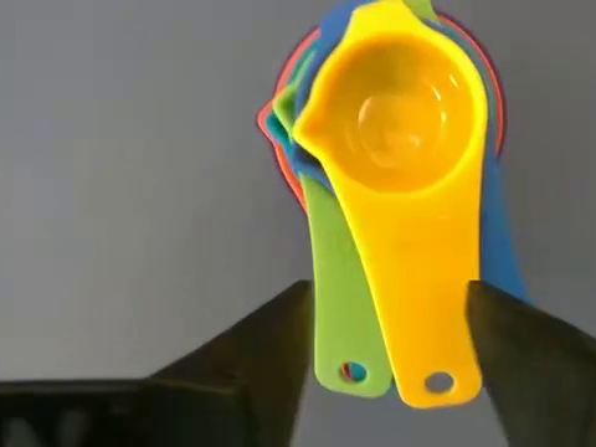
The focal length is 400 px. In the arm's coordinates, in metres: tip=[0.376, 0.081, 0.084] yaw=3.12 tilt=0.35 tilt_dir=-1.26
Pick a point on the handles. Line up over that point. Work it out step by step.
Handles: at (391, 335)
Going straight down, the gripper lands at: (393, 290)
Gap right in the image ≈ -0.001 m
Gap up in the image ≈ -0.015 m
Image right, in the arm's axes = (cos(yaw), sin(yaw)) = (cos(3.12), sin(3.12)) = (-1.000, 0.022)
Image up, in the arm's axes = (-sin(yaw), cos(yaw)) = (-0.022, -1.000)
Move = gap right * image right + gap up * image up = -0.001 * (-1.000, 0.022) + (-0.015) * (-0.022, -1.000) = (0.001, 0.015) m
Goal = tip + move = (0.376, 0.081) + (0.001, 0.015) = (0.377, 0.096) m
Distance to move = sqrt(0.001^2 + 0.015^2) = 0.015 m
Lined up to begin with (within 0.02 m)? 0.015 < 0.02, so yes
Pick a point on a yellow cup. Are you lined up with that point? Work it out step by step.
Yellow cup: at (391, 112)
Going straight down, the gripper lands at: (393, 290)
Gap right in the image ≈ 0.000 m
Gap up in the image ≈ 0.054 m
Image right, in the arm's axes = (cos(yaw), sin(yaw)) = (cos(3.12), sin(3.12)) = (-1.000, 0.022)
Image up, in the arm's axes = (-sin(yaw), cos(yaw)) = (-0.022, -1.000)
Move = gap right * image right + gap up * image up = 0.000 * (-1.000, 0.022) + 0.054 * (-0.022, -1.000) = (-0.001, -0.054) m
Goal = tip + move = (0.376, 0.081) + (-0.001, -0.054) = (0.375, 0.027) m
Distance to move = sqrt((-0.001)^2 + (-0.054)^2) = 0.054 m
Lined up (within 0.02 m)? 0.054 >= 0.02, so no
